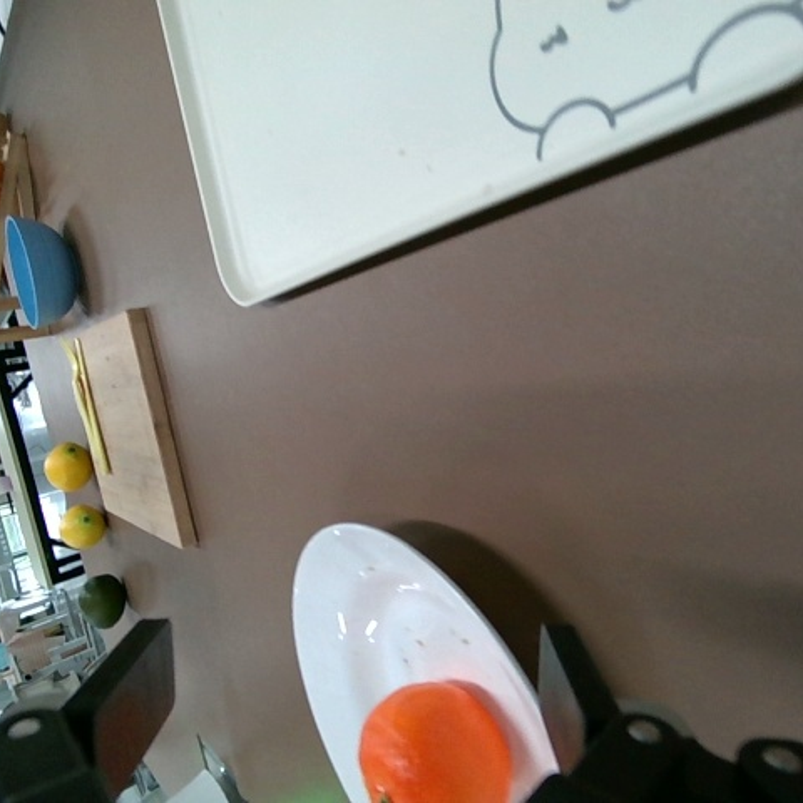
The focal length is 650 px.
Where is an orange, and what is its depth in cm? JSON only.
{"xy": [432, 743], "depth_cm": 28.1}
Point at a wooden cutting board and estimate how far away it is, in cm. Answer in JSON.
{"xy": [143, 492], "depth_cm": 70.3}
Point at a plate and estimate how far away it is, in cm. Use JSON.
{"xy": [385, 626], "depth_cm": 36.5}
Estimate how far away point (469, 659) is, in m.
0.312
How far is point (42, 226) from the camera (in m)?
0.763
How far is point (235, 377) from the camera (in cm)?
47.8
